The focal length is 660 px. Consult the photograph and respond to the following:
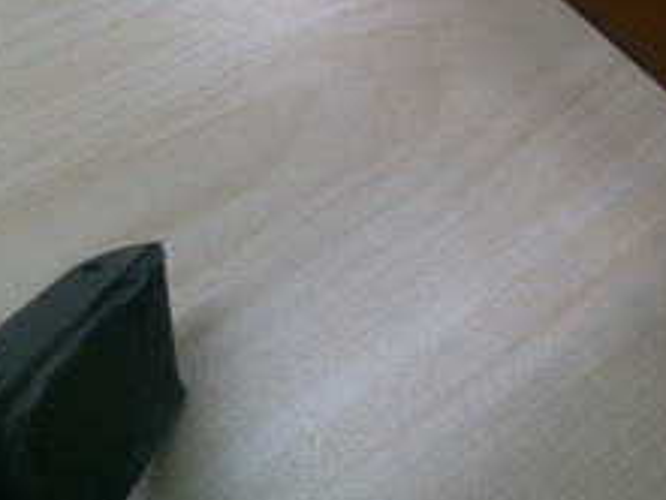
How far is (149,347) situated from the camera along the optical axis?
0.275 ft

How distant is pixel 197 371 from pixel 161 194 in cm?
3.5

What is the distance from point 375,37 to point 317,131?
0.088 feet

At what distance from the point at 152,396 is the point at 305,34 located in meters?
0.09

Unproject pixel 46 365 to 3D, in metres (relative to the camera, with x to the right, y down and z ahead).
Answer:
(-0.028, 0.011, 0.066)

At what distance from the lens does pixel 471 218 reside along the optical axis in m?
0.12

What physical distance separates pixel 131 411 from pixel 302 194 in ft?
0.17

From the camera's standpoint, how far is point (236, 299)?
112 mm

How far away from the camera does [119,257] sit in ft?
0.28

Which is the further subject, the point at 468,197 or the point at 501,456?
the point at 468,197

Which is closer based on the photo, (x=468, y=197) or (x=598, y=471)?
(x=598, y=471)

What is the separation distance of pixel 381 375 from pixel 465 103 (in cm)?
5.7

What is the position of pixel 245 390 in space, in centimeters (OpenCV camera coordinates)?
(-1.4, 2.2, 10.5)

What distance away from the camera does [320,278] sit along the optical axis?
11.3 cm

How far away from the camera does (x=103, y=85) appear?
134 millimetres

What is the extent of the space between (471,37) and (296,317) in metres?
0.07

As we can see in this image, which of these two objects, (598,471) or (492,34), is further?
(492,34)

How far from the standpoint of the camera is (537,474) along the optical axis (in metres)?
0.10

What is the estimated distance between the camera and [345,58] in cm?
13.4

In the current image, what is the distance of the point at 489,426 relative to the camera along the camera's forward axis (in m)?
0.10

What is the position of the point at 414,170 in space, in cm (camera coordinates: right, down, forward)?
(1.5, -1.5, 12.1)
